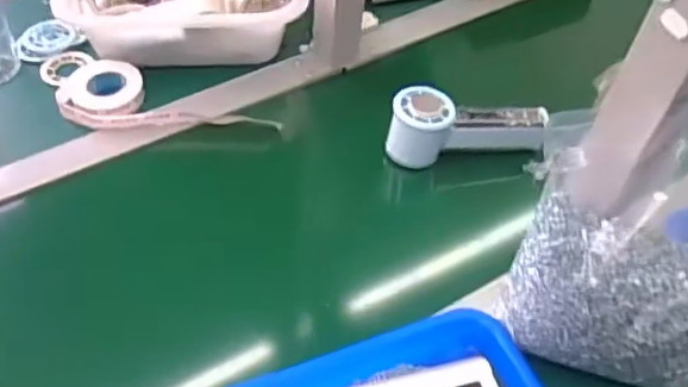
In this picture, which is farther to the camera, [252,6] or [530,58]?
[530,58]

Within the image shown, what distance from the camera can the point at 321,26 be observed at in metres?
0.711

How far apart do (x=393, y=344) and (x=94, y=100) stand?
399mm

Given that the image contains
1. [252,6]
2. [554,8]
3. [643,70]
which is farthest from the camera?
[554,8]

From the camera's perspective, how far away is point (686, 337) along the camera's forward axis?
0.469m

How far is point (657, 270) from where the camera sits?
1.552 feet

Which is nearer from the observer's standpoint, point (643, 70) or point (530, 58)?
point (643, 70)

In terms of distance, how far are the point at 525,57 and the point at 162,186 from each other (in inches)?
21.42

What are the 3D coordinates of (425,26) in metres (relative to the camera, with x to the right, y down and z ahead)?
(0.089, -0.189, 0.780)

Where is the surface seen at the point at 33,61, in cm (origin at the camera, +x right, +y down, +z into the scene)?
(-35.1, -14.9, 72.5)

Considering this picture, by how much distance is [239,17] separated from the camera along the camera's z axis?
2.250 feet

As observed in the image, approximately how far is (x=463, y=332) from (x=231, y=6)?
16.21 inches

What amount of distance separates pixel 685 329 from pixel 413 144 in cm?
28.3

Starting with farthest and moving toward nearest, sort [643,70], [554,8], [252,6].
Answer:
[554,8]
[252,6]
[643,70]

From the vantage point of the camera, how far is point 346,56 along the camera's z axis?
73.0cm

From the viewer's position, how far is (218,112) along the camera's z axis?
0.688 metres

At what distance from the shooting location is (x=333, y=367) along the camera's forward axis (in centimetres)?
49.3

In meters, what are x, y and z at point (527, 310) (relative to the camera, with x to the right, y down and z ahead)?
(0.131, 0.085, 0.494)

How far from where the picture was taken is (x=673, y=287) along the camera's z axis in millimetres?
467

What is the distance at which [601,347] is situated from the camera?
1.563 ft

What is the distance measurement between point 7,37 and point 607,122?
60.8 centimetres

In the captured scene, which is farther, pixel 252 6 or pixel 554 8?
pixel 554 8

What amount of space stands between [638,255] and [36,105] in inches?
24.61
